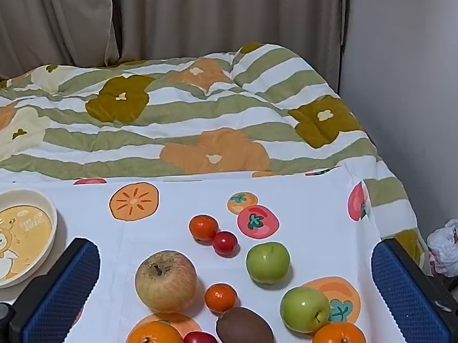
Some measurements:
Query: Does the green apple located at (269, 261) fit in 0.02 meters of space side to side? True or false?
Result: False
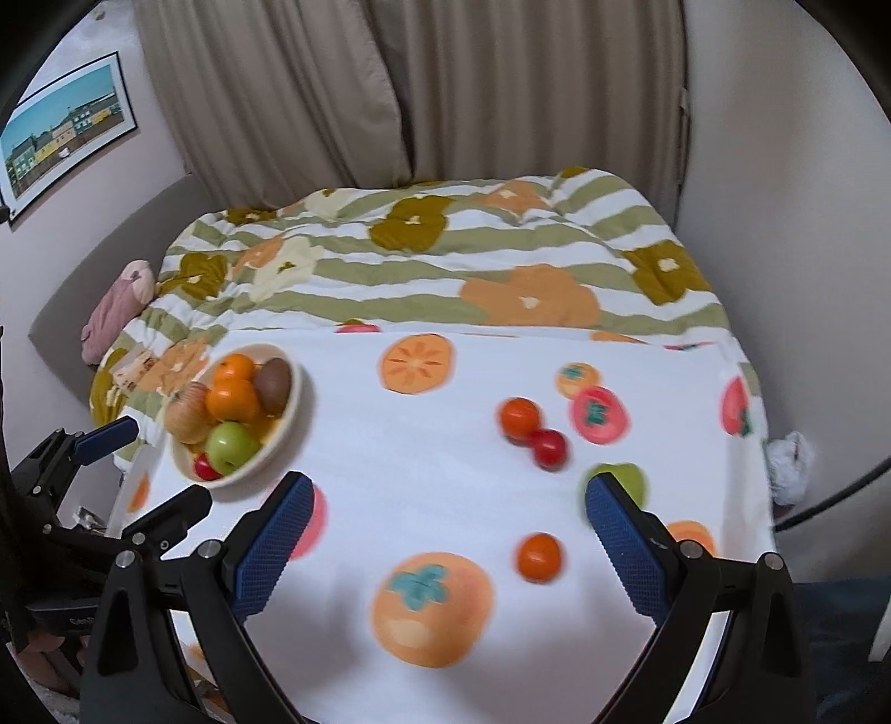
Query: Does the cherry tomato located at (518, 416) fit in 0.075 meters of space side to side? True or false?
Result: True
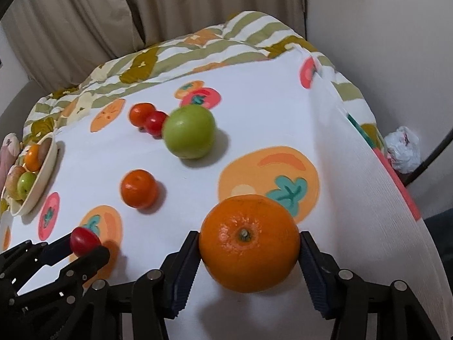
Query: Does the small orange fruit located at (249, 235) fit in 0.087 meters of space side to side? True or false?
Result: True
